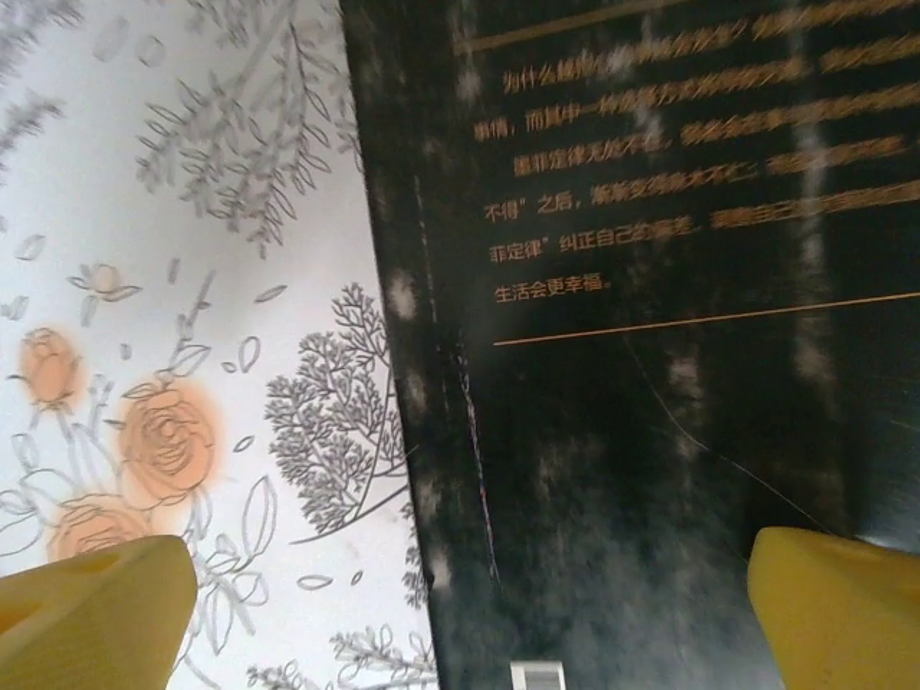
gripper translation to the dark book @ (647,360)	Right: 0.03 meters, up: 0.03 meters and forward: 0.02 meters
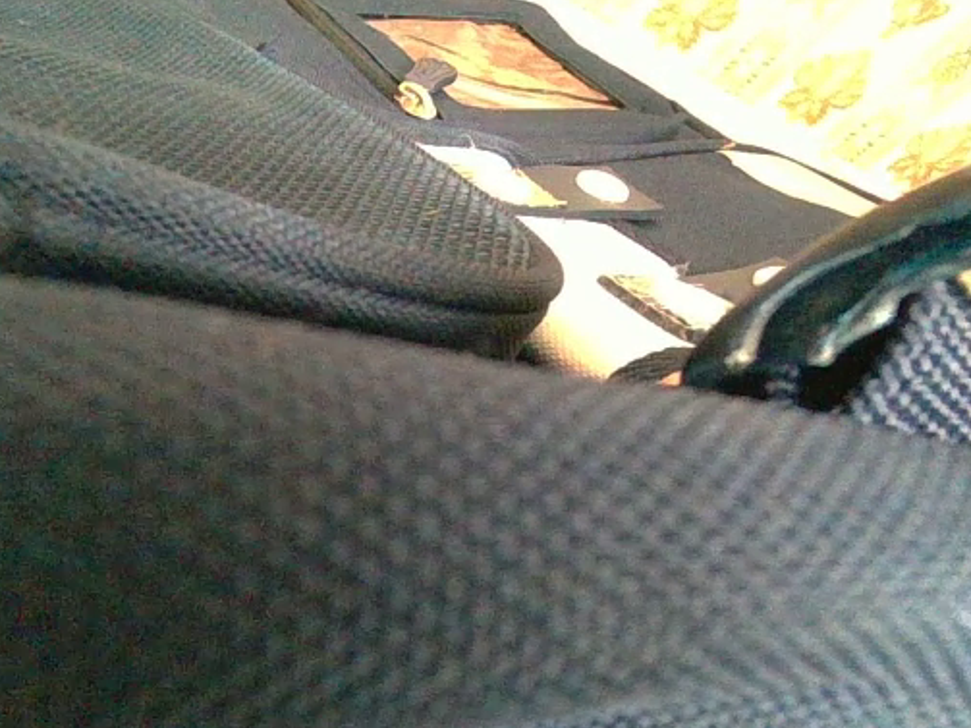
gripper translation to the student bag @ (377,557)	Left: 0.00 meters, up: 0.04 meters and back: 0.03 meters
